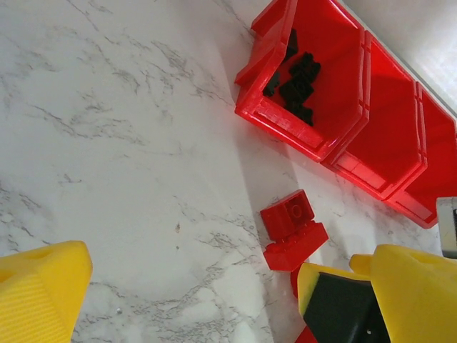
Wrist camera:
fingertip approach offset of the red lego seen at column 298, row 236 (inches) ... 6
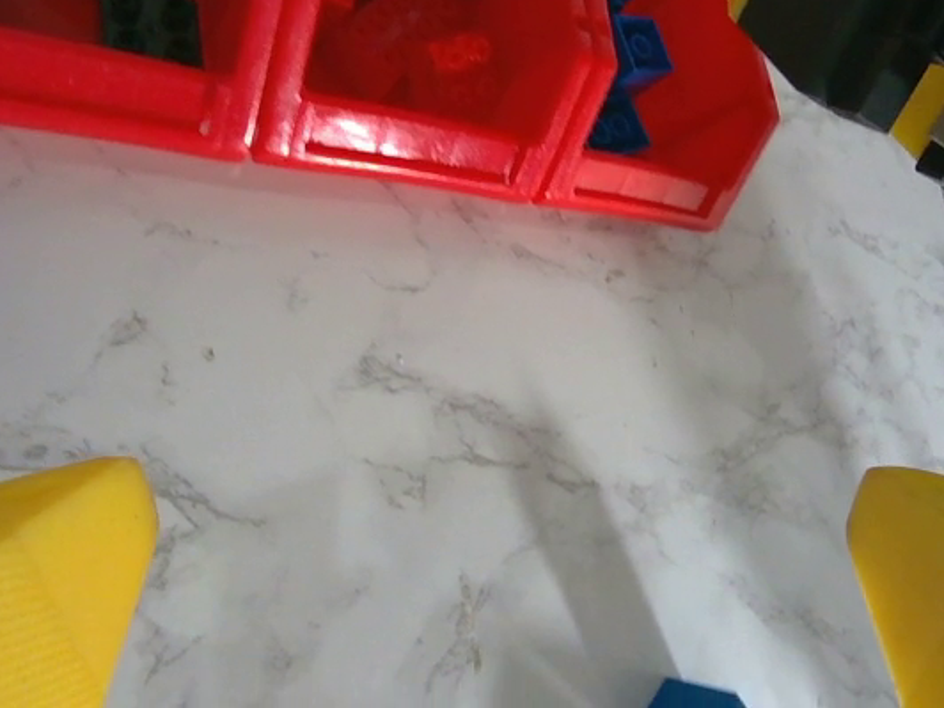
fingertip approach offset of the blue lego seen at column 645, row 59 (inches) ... 12
